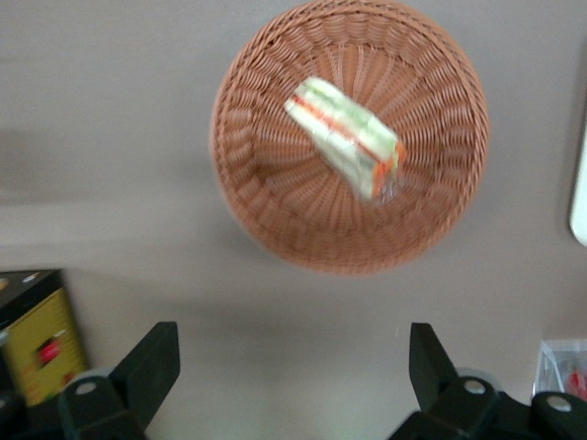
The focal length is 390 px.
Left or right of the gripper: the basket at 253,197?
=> It's left for the basket at 253,197.
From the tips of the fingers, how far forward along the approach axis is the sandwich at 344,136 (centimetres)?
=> 21.9 cm forward.
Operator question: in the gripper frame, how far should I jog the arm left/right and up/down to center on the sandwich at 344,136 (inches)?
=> It's 1.2 in right and 3.1 in up in the gripper's frame.
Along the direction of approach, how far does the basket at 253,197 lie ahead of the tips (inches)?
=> 11.7 in or so.
